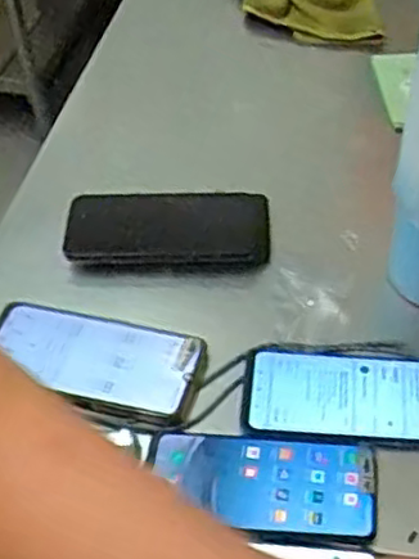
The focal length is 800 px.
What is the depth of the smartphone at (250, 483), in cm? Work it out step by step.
Edges: (150, 463), (377, 482)
Actual span across the line of sight ~ 16.2 cm
Apparent span = sqrt((377 - 150)**2 + (482 - 463)**2) = 228 px
Depth = focal length * actual span / apparent span = 800 * 16.2 / 228 = 56.8 cm
